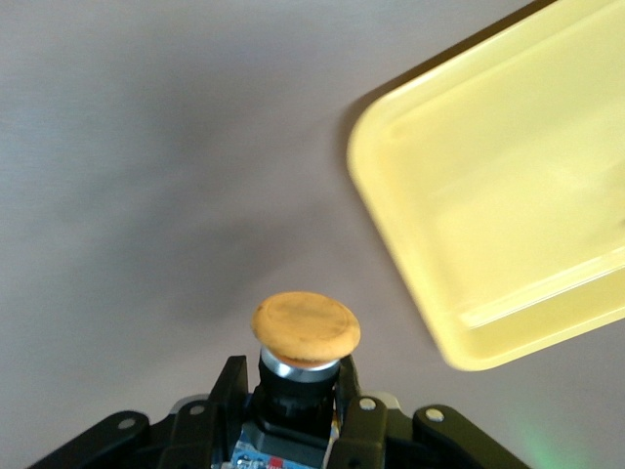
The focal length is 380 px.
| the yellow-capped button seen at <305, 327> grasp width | 3.8 cm |
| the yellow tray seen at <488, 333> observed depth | 33.9 cm |
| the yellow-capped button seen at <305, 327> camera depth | 12.9 cm |
